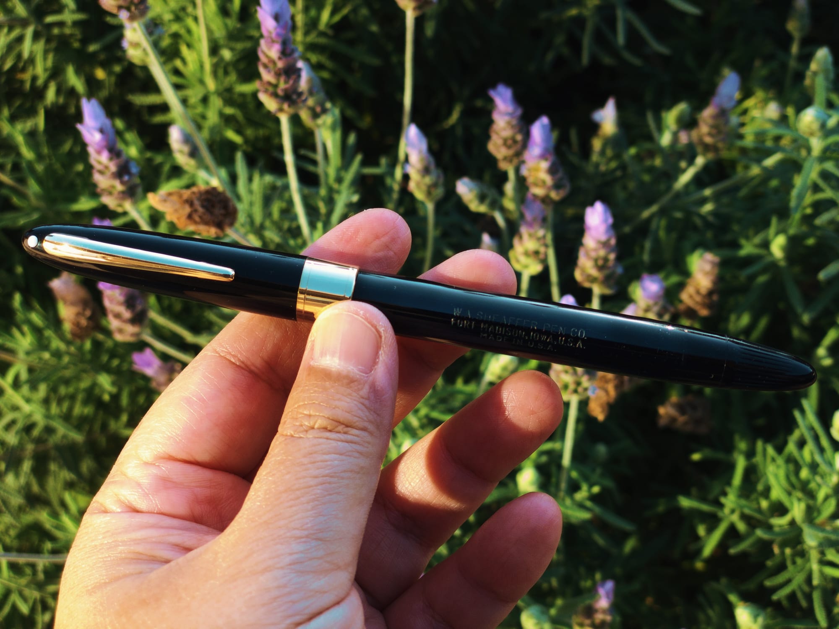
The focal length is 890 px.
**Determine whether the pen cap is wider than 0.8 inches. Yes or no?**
No

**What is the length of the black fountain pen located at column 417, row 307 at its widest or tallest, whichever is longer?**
Maybe 5 inches.

